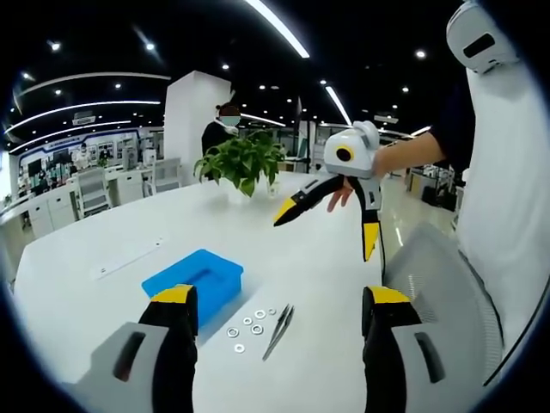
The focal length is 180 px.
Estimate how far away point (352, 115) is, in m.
4.92
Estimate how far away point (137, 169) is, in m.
2.12
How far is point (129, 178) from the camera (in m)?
1.88
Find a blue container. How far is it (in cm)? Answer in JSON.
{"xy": [215, 275], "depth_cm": 35.7}
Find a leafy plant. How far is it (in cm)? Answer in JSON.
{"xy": [237, 161], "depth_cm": 70.2}
